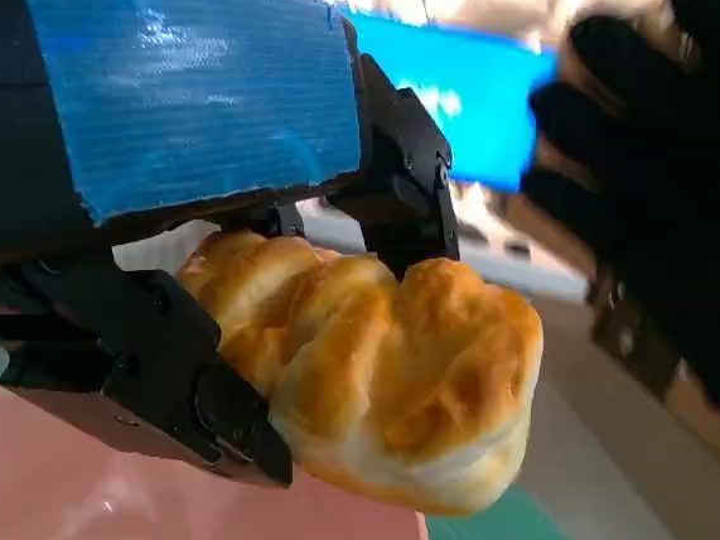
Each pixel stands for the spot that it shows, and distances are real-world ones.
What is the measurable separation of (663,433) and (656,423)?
7.4cm

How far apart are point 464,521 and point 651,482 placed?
1693mm

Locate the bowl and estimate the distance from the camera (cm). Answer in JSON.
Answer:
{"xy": [112, 511], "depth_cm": 23.8}

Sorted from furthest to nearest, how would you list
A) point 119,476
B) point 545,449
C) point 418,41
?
point 545,449
point 418,41
point 119,476

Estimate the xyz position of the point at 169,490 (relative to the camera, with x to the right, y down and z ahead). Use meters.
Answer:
(-0.098, 0.114, 0.256)

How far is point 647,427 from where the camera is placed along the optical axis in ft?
6.64

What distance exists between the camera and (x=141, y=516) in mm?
247

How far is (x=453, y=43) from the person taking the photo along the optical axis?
109.0cm

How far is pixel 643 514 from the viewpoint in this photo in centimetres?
148.5

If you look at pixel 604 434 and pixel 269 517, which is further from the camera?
pixel 604 434

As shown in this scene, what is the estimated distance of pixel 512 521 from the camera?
0.34 m

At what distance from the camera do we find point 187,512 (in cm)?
25.6

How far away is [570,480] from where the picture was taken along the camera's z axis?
5.138 feet

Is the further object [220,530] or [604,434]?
[604,434]

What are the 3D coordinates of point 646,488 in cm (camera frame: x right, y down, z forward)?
(93.8, 71.6, 160.8)

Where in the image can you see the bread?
[385, 369]

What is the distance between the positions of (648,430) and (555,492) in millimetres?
784

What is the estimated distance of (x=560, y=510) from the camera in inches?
55.82
